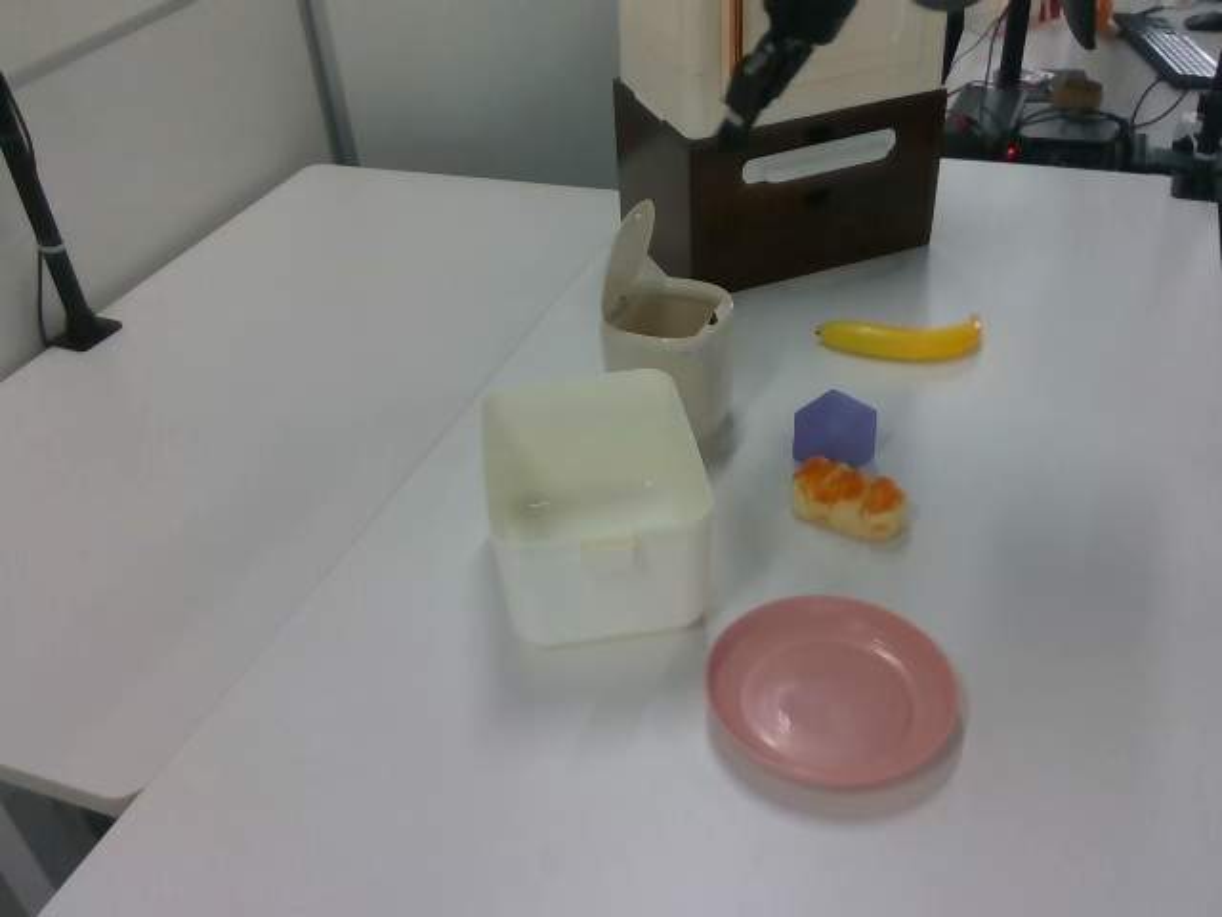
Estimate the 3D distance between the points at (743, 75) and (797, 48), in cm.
7.3
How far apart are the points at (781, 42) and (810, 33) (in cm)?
2.6
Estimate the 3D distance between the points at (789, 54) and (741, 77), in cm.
5.3
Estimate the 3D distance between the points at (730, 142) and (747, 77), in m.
0.10
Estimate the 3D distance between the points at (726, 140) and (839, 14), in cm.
15.8
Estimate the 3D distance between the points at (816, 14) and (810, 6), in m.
0.008
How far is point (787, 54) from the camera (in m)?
1.04
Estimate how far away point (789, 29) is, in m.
1.01
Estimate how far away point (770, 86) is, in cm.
105.6
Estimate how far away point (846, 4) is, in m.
0.99
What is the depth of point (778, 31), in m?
1.01
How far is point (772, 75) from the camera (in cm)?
105.0
